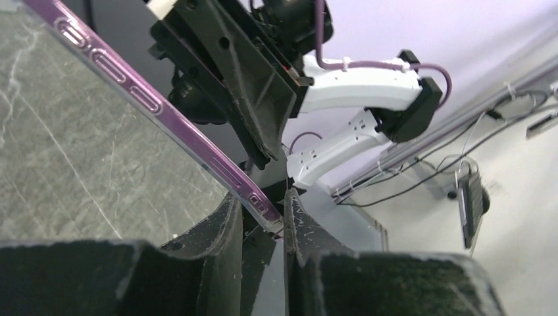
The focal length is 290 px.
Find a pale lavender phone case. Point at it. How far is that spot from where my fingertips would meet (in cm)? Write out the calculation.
Where the fingertips would meet: pixel (266, 193), depth: about 14.9 cm
Pale lavender phone case: pixel (70, 29), depth: about 9.9 cm
Ahead = object depth - fingertip depth = 9.9 - 14.9 = -5.0 cm
Right of the fingertips: about -6.7 cm
Down from the fingertips: about -6.3 cm
Straight-line distance = sqrt(ahead^2 + right^2 + down^2) = sqrt((-5.0)^2 + (-6.7)^2 + (-6.3)^2) = 10.5 cm
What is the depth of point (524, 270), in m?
1.05
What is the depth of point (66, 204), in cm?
41.3
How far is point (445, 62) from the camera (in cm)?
71.6
